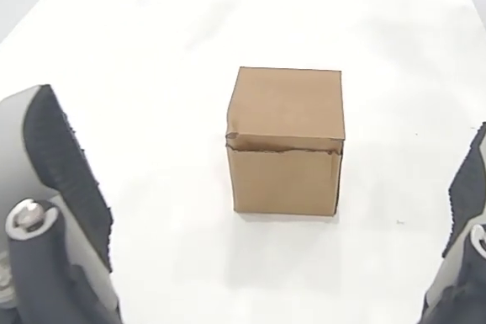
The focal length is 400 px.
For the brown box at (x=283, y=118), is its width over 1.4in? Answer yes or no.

yes

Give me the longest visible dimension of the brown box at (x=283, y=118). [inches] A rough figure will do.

4in

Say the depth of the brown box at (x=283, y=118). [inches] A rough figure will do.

10in

